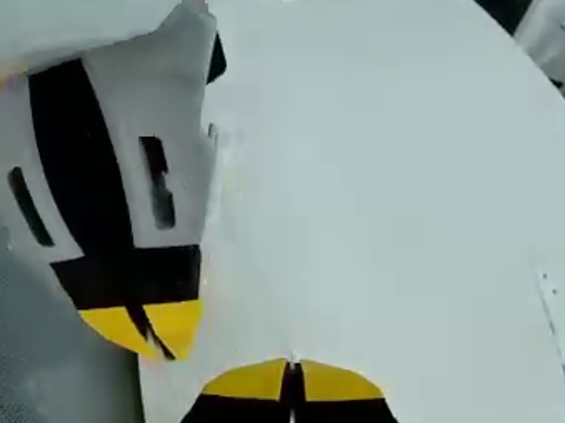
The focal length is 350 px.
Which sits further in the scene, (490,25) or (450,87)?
(490,25)

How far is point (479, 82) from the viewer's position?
2.407ft

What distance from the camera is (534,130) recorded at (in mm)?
684

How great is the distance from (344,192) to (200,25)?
42.6 centimetres

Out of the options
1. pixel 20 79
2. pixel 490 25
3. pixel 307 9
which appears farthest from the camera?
pixel 490 25

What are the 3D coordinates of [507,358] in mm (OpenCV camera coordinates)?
(306, 208, 382)

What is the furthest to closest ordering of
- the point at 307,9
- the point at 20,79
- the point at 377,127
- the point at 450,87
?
the point at 307,9
the point at 450,87
the point at 377,127
the point at 20,79

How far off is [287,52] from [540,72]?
94.9 cm

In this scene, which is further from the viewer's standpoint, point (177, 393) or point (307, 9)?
point (307, 9)

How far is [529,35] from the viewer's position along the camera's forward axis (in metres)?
2.116

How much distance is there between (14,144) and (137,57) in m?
0.044

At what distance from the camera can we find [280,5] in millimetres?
739

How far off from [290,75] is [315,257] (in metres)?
0.344

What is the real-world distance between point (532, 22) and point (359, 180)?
282.5 cm

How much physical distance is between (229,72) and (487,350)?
59.3 centimetres

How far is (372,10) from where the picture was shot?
2.695ft

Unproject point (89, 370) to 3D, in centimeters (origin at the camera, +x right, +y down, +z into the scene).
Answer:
(-18.9, 15.9, 28.3)

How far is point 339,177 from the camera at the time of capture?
0.490 m

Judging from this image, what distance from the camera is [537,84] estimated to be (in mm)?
842

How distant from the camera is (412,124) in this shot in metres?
0.585

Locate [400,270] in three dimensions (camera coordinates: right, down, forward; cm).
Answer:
(15.1, 7.7, 43.0)

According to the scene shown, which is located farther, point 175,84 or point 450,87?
point 450,87

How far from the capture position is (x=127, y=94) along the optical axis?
0.230 feet
